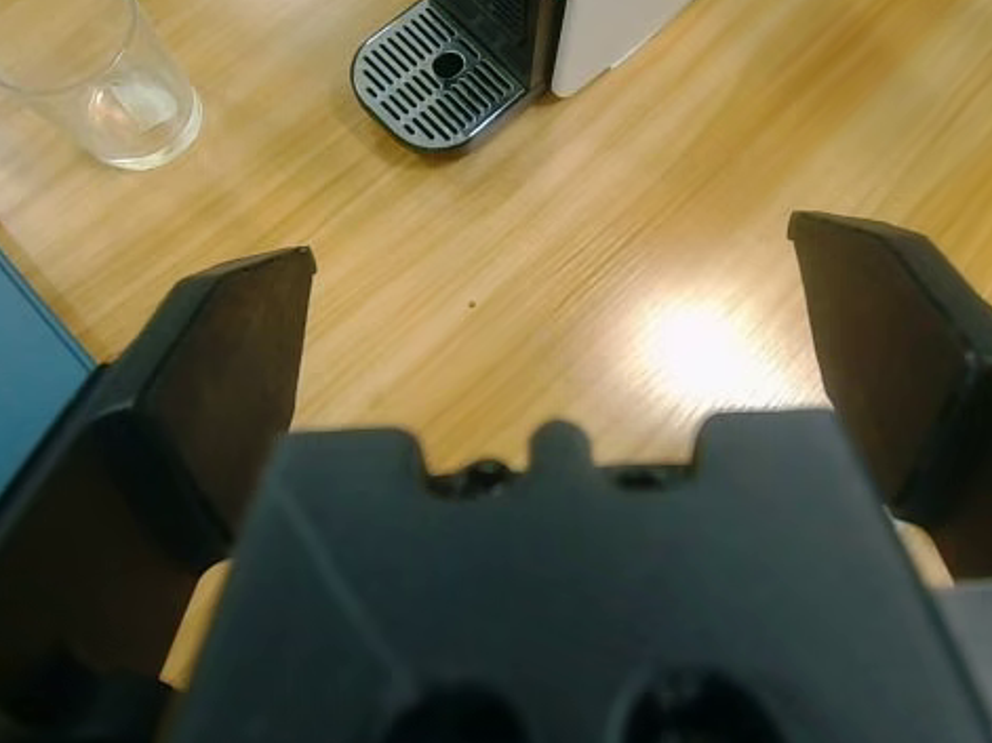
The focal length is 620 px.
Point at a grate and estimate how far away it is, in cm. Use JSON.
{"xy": [426, 81], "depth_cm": 35.7}
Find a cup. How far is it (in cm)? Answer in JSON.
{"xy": [66, 38], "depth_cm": 32.0}
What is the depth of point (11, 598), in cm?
5.8
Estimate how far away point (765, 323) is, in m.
0.368
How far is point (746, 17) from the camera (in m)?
0.420
